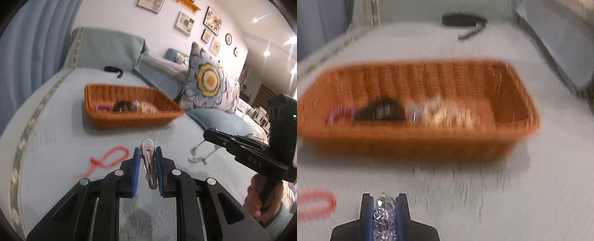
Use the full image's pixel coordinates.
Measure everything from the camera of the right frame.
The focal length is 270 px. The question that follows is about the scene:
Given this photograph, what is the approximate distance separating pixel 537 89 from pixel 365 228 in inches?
19.36

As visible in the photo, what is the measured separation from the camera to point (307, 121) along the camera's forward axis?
31.3 centimetres

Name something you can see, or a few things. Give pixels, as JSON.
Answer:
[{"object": "orange woven basket", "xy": [411, 120]}, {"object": "sparkly silver chain", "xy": [385, 227]}]

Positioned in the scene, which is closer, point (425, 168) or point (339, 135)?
point (339, 135)

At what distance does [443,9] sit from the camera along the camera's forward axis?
1120 millimetres

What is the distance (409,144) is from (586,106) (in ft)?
1.220

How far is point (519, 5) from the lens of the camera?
3.504 feet

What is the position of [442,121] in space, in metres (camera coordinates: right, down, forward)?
(-0.004, 0.002, 0.337)

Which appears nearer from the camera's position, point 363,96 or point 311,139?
point 311,139

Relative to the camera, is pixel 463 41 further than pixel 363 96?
Yes

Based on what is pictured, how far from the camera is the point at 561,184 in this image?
0.292 metres

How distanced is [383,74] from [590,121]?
1.183ft

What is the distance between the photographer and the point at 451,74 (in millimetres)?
418

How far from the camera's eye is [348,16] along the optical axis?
1227mm

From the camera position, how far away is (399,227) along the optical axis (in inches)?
3.64

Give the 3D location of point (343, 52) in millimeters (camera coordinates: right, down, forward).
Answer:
(-297, -210, 753)

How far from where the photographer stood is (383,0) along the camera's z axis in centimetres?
112.8

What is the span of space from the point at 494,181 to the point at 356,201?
150 millimetres
